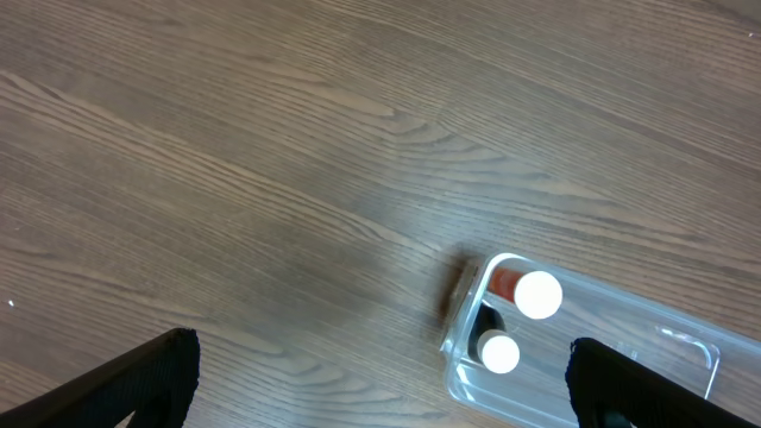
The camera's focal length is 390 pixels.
In camera coordinates, the white cap at (538, 287) has a depth of 28.0 cm.
Measured against the claw, the white cap at (538, 287) lies right.
